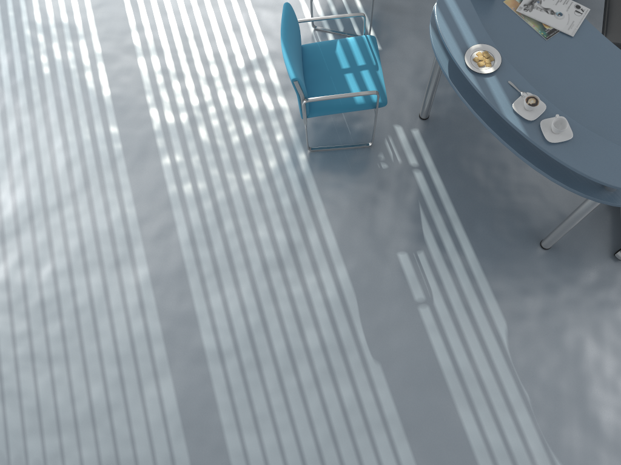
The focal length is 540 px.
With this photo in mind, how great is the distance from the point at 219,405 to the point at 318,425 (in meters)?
0.52

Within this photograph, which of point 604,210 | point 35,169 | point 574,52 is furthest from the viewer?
point 35,169

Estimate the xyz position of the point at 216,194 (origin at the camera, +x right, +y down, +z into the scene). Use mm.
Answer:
(-559, -226, 3208)

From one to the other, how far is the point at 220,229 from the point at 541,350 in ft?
6.14

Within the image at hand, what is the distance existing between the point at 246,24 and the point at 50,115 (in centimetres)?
142

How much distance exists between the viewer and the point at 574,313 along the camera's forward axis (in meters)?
2.87

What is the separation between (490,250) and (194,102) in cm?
204

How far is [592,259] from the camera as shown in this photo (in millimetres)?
2969

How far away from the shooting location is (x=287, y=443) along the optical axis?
8.85 feet

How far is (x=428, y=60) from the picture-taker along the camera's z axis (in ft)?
11.4

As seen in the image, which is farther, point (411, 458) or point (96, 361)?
point (96, 361)

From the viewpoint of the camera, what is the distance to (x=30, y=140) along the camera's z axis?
11.1ft

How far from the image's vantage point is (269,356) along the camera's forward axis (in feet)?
9.37

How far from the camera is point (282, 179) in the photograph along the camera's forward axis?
3226 millimetres

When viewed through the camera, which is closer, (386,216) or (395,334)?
(395,334)

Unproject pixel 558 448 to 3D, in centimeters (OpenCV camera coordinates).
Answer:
(122, 106, 264)

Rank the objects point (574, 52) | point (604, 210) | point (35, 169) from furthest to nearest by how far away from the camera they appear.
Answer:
point (35, 169) → point (604, 210) → point (574, 52)

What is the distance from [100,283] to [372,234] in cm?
157

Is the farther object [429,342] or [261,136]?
[261,136]

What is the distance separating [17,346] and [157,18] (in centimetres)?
230

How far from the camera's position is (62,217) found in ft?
10.5

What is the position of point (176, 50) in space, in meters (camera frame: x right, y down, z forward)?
(-0.89, -1.22, 3.60)

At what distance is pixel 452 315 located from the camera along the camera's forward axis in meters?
2.89
